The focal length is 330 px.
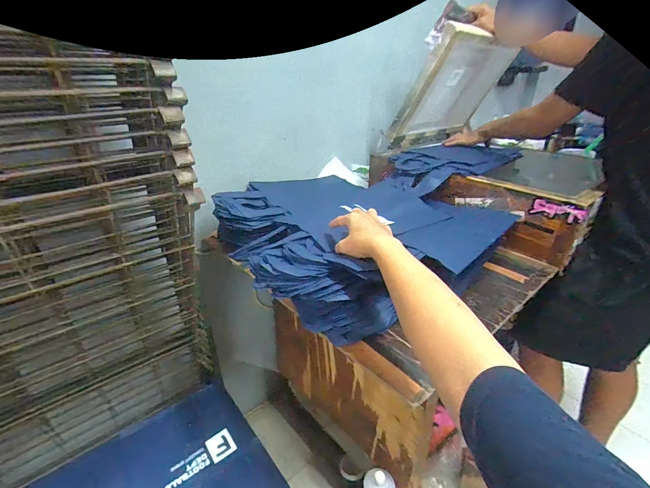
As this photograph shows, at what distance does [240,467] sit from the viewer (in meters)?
0.700

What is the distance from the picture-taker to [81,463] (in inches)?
28.35

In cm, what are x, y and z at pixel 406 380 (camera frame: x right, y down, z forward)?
(11.4, 19.1, 45.9)

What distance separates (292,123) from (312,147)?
9.9 cm

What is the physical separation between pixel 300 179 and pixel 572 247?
2.523 ft

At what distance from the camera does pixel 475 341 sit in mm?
325

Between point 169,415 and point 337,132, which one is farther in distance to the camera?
point 337,132

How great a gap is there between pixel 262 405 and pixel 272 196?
2.627ft

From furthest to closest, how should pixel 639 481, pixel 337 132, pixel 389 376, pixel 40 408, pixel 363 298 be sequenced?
pixel 337 132 → pixel 40 408 → pixel 363 298 → pixel 389 376 → pixel 639 481

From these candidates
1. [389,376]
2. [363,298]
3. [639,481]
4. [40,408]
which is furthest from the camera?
[40,408]

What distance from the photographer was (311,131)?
1074mm

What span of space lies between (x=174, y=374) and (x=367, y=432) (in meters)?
0.562

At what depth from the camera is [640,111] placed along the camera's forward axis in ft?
1.965

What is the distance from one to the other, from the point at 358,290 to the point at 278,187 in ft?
2.076

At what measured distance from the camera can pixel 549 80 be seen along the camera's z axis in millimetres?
1544

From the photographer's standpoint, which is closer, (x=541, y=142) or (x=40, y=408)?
(x=40, y=408)

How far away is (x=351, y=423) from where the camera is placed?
3.260 ft

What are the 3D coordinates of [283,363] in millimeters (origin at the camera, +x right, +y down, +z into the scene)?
(-152, 435, 1189)

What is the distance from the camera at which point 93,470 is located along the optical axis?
707 mm

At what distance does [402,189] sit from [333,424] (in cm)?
77.2

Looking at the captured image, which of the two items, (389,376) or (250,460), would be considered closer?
(389,376)

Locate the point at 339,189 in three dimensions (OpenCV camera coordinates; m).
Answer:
(0.048, -0.178, 1.078)

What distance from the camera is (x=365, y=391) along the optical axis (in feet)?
2.810
